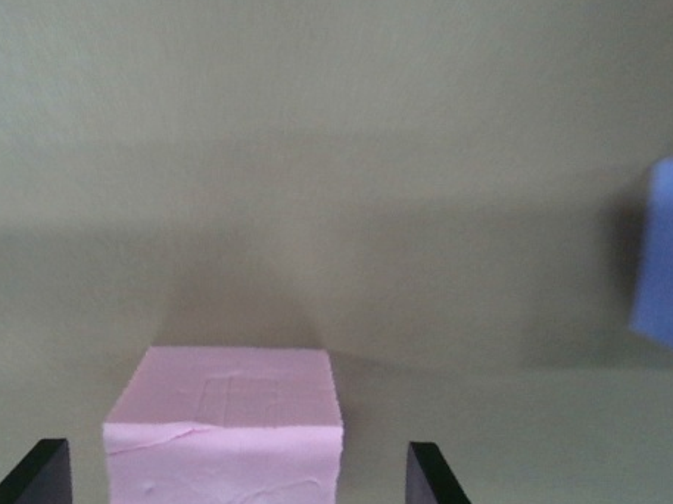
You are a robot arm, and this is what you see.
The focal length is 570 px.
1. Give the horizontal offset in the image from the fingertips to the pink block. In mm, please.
Left: 2 mm
